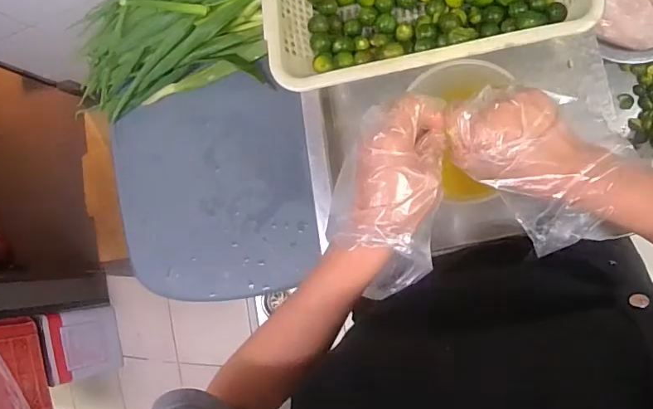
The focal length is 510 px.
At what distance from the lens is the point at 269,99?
760 mm

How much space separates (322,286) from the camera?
39.6 centimetres

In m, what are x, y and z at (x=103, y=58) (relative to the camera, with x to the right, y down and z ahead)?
(-0.410, -0.240, 0.833)

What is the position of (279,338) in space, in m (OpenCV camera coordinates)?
(-0.039, 0.107, 0.395)

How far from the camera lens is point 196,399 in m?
0.362

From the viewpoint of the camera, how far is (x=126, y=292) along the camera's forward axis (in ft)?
5.751

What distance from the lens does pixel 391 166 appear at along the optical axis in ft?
1.241

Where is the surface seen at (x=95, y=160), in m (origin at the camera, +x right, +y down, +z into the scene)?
(-0.810, -0.115, 1.656)

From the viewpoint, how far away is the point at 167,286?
812 millimetres

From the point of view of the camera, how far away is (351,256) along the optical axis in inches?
15.31

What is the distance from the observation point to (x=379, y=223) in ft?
1.241

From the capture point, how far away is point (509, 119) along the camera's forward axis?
364 mm
